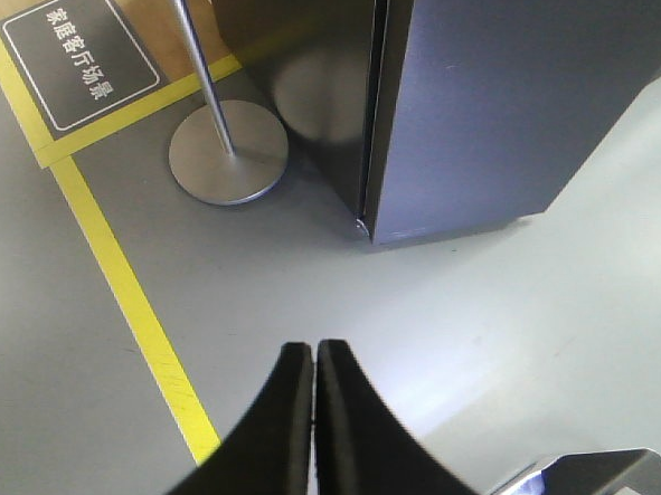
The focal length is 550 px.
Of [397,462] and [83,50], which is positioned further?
[83,50]

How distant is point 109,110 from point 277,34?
54.4cm

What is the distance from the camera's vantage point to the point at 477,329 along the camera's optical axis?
1.078 meters

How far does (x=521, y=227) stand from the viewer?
1.164 m

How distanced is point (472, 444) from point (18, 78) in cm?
128.7

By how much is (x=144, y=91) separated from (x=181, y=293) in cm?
51.7

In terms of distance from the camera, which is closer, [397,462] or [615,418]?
[397,462]

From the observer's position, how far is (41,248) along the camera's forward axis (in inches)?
44.12

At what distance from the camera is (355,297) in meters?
1.095

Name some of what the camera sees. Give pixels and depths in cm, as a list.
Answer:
- fridge [305, 69]: 89.6 cm
- floor [305, 282]: 110.3 cm

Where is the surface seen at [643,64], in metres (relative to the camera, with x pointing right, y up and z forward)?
(0.424, 0.250, 0.757)

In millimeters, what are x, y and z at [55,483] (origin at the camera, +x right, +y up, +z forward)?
(-482, -413, 973)

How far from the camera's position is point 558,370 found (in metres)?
1.050

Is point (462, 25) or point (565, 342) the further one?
point (565, 342)

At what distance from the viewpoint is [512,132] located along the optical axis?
81.7 cm

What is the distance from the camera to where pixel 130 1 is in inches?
54.49

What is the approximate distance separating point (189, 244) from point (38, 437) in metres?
0.439

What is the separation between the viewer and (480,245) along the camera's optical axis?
3.752 ft
